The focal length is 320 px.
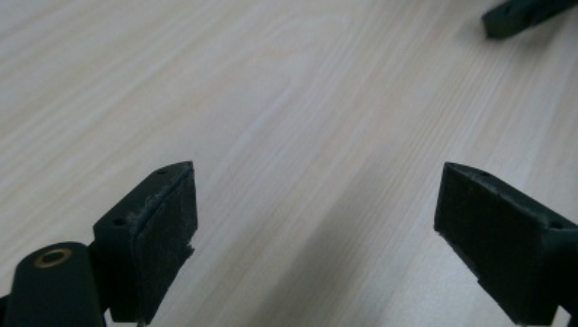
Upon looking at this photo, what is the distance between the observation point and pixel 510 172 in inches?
6.09

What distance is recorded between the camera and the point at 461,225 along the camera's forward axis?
86mm

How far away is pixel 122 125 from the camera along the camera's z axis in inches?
5.99

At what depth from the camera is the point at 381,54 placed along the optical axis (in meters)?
0.179

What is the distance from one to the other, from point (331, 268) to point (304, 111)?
0.077m

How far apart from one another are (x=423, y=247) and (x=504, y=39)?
14.2cm

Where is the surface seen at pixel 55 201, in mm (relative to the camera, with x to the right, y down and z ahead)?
(-101, 16, 136)

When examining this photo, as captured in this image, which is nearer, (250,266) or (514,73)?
(250,266)

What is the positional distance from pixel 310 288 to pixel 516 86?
159mm

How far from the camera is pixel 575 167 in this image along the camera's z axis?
0.157 meters

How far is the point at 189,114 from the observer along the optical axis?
157 millimetres

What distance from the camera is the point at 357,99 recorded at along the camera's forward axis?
0.546ft

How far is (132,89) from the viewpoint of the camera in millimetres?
160

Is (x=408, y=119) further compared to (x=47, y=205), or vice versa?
(x=408, y=119)

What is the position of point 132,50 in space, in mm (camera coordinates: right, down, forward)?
(-85, -62, 170)

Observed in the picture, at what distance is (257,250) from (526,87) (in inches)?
6.78

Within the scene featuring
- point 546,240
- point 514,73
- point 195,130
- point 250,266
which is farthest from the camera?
point 514,73

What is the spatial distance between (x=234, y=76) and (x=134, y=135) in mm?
59

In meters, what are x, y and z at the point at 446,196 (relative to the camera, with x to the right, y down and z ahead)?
(0.046, 0.010, 0.092)

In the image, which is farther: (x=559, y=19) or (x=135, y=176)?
(x=559, y=19)

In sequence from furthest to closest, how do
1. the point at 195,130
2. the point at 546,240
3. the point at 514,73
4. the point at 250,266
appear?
the point at 514,73 > the point at 195,130 > the point at 250,266 > the point at 546,240

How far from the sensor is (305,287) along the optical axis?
13.0cm

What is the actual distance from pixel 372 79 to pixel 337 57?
2.3 centimetres
